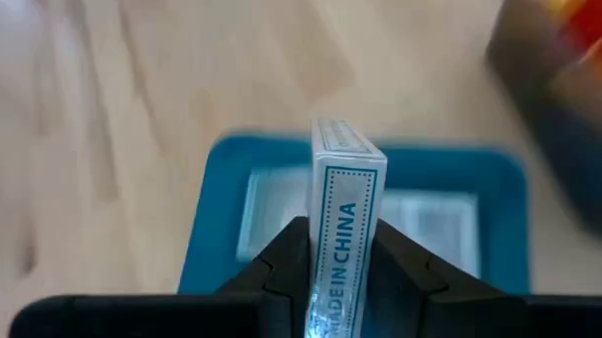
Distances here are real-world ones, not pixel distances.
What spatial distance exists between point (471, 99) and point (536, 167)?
0.070m

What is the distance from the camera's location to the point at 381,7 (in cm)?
30.3

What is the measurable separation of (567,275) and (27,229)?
0.441 metres

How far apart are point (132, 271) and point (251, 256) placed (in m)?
0.115

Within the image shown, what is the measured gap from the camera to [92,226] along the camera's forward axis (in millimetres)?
287

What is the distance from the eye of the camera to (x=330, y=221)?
8.5 cm

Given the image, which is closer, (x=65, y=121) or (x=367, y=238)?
(x=367, y=238)

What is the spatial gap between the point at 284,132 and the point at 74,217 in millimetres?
209

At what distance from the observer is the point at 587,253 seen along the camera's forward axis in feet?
0.684

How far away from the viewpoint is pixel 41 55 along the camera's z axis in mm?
370

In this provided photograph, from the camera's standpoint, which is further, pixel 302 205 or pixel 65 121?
pixel 65 121

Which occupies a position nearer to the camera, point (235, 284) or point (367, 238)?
point (235, 284)

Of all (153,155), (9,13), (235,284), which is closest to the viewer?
(235,284)

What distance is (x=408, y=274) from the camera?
64mm

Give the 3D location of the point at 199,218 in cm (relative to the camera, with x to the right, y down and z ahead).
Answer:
(-6.5, 3.1, 20.4)

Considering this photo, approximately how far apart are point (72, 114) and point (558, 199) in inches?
17.30

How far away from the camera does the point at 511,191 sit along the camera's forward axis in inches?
6.80

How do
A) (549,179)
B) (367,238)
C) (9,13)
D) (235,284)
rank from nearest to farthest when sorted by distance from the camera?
1. (235,284)
2. (367,238)
3. (549,179)
4. (9,13)

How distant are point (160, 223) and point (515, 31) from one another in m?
0.303

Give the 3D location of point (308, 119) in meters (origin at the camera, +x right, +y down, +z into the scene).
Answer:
(0.007, -0.042, 0.279)

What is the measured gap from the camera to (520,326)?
35mm

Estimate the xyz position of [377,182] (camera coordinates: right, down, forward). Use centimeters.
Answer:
(1.9, 0.3, 8.2)

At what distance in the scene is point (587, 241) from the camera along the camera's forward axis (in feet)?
0.691
